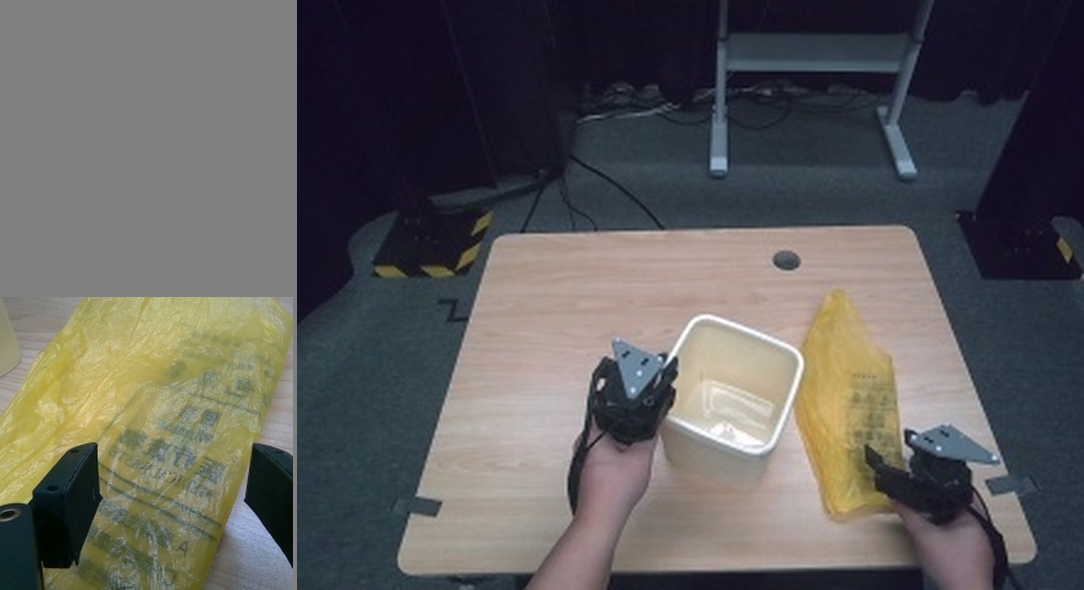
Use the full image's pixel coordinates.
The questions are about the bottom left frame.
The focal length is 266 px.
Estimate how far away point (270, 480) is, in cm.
8.3
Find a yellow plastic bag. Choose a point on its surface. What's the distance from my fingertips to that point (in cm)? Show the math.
Where the fingertips would meet: pixel (171, 459), depth ~ 11.2 cm
Yellow plastic bag: pixel (161, 419), depth ~ 14.5 cm
Forward = object depth - fingertip depth = 14.5 - 11.2 = 3.3 cm
Right of the fingertips ~ -0.3 cm
Down from the fingertips ~ -1.9 cm
Straight-line distance = sqrt(forward**2 + right**2 + down**2) = sqrt(3.3**2 + (-0.3)**2 + (-1.9)**2) = 3.8 cm
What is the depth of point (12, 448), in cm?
13.3
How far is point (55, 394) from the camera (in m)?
0.15
